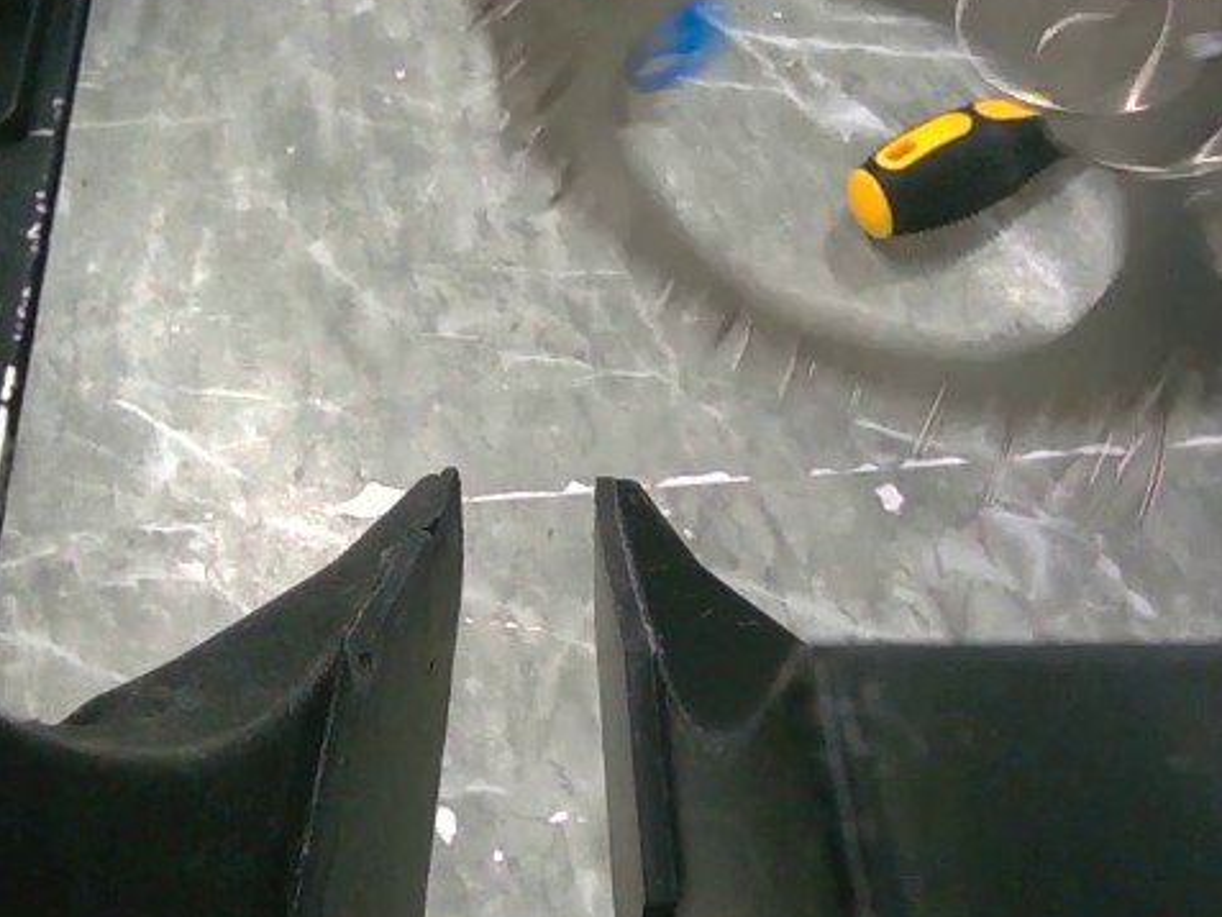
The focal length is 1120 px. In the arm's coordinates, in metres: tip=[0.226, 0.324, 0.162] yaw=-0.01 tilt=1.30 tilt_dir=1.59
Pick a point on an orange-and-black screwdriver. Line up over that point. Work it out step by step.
Orange-and-black screwdriver: pixel (961, 160)
Going straight down, the gripper lands at: (618, 683)
Error right in the picture ≈ 0.098 m
Error up in the picture ≈ 0.133 m
Picture right, in the arm's axes = (cos(yaw), sin(yaw)) = (cos(-0.01), sin(-0.01)) = (1.000, -0.010)
Picture up, in the arm's axes = (-sin(yaw), cos(yaw)) = (0.010, 1.000)
Move = error right * picture right + error up * picture up = 0.098 * (1.000, -0.010) + 0.133 * (0.010, 1.000) = (0.099, 0.132) m
New position = tip + move = (0.226, 0.324) + (0.099, 0.132) = (0.325, 0.456) m
Length of the move = sqrt(0.099^2 + 0.132^2) = 0.165 m
Lined up before moving (within 0.02 m)? 0.165 >= 0.02, so no
